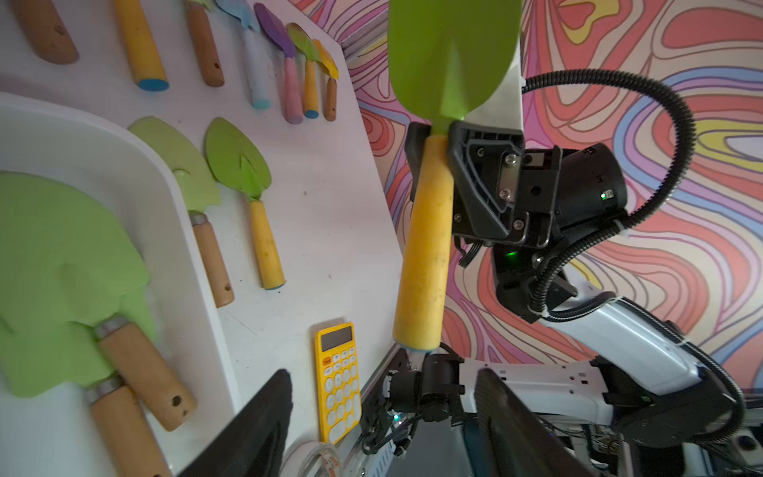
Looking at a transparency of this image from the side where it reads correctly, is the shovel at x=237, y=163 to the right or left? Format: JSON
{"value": "left"}
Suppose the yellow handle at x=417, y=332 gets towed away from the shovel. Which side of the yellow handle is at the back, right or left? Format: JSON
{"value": "left"}
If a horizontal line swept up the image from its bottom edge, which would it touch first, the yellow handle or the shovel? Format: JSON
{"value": "the yellow handle"}
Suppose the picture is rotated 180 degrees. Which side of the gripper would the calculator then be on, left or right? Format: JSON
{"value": "right"}
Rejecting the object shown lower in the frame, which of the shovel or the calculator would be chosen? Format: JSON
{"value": "the shovel"}
